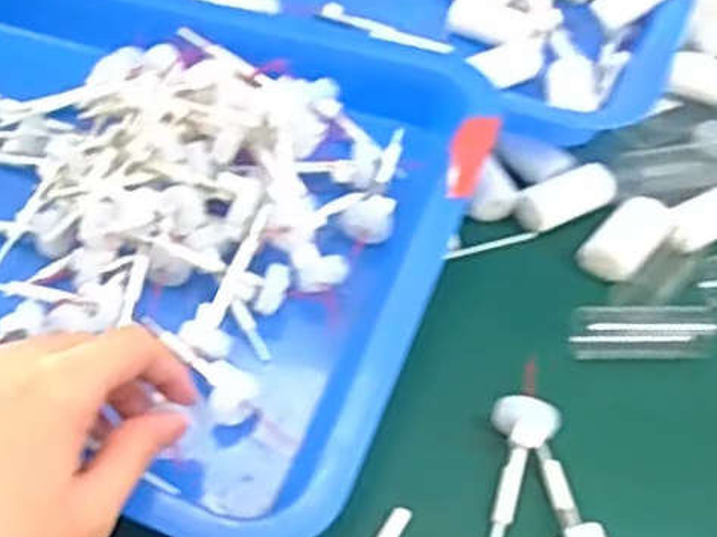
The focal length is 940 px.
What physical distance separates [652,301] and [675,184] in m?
0.069

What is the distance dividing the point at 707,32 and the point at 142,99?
0.309 meters

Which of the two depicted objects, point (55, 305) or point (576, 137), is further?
point (576, 137)

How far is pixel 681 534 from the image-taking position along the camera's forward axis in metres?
0.364

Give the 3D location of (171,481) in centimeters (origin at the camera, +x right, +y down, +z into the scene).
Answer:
(-7.0, 7.9, 33.8)

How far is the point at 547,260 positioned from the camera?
1.456ft

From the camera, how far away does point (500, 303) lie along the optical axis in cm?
42.2

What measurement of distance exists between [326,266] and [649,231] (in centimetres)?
15.3

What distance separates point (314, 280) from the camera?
0.390 metres

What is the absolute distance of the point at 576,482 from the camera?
0.369 m

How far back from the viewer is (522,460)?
0.362 m

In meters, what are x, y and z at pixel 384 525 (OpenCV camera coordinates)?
(0.007, 0.092, 0.341)

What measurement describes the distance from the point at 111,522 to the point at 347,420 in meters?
0.098

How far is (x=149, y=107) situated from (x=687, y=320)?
23.9 centimetres

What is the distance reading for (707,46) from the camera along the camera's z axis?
53.7 centimetres

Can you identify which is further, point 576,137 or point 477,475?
point 576,137

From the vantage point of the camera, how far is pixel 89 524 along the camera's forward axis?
264 millimetres

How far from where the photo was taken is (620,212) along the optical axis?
459mm

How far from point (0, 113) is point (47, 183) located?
71mm

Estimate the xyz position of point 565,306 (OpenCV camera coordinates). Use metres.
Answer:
(0.082, 0.017, 0.424)
